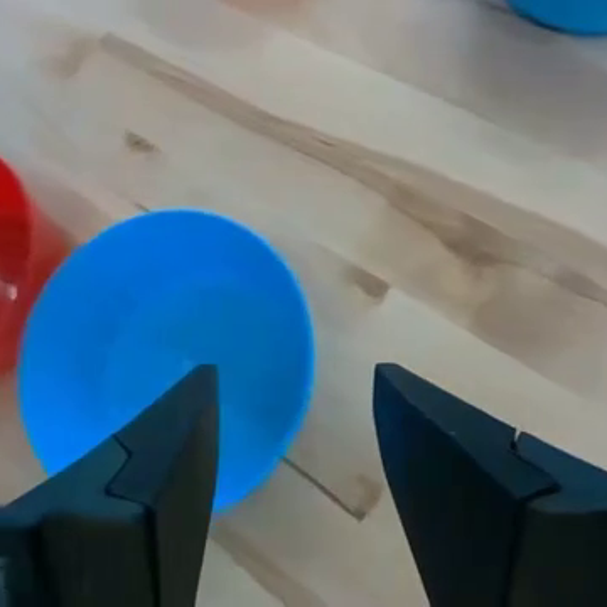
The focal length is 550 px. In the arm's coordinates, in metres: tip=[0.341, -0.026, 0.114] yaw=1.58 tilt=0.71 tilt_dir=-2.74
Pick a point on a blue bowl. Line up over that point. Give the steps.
Blue bowl: pixel (171, 297)
Spot straight below the gripper: (381, 430)
Gap right in the image ≈ -0.091 m
Gap up in the image ≈ 0.062 m
Image right, in the arm's axes = (cos(yaw), sin(yaw)) = (cos(1.58), sin(1.58)) = (-0.009, 1.000)
Image up, in the arm's axes = (-sin(yaw), cos(yaw)) = (-1.000, -0.009)
Move = gap right · image right + gap up · image up = -0.091 · (-0.009, 1.000) + 0.062 · (-1.000, -0.009) = (-0.061, -0.092) m
Target = tip + move = (0.341, -0.026) + (-0.061, -0.092) = (0.280, -0.118) m
Length of the move = √((-0.061)² + (-0.092)²) = 0.110 m
Lined up before moving (within 0.02 m)? 0.110 ≥ 0.02, so no
